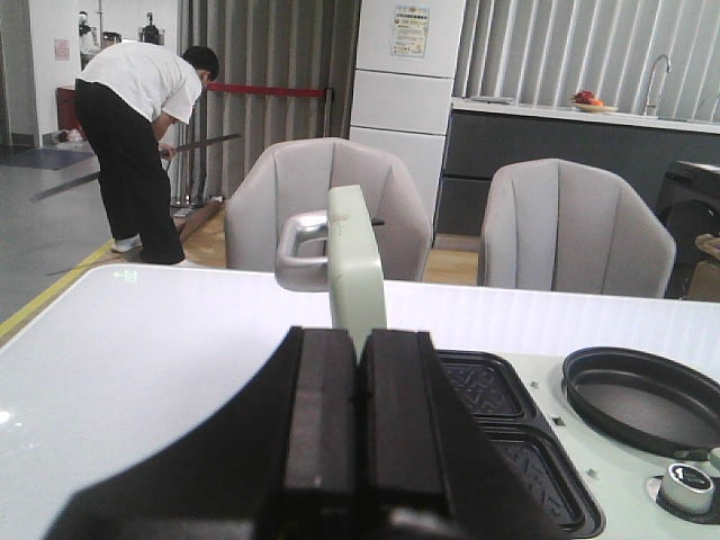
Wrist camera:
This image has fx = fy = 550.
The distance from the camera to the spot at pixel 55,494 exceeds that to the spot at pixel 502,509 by 0.379m.
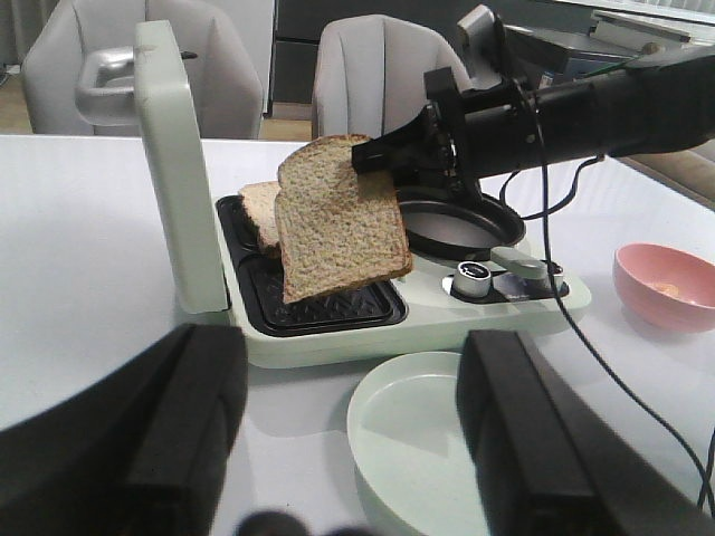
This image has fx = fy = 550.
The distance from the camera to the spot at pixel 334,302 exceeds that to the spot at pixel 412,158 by 0.063m.
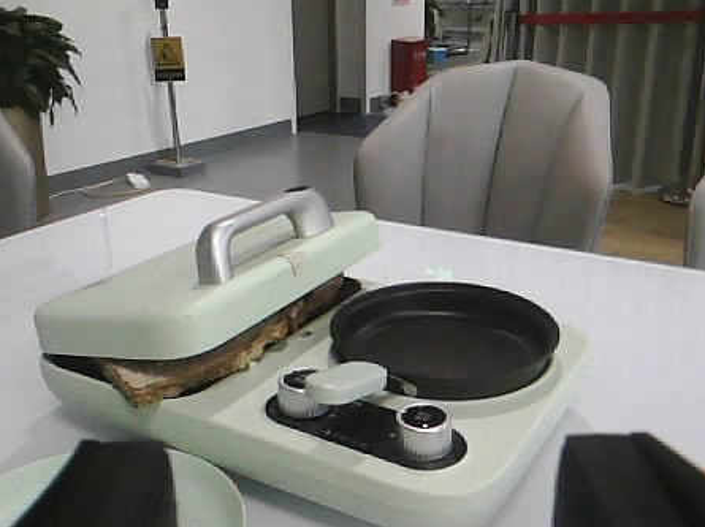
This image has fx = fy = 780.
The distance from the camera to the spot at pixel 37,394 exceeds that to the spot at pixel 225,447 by 0.156m.
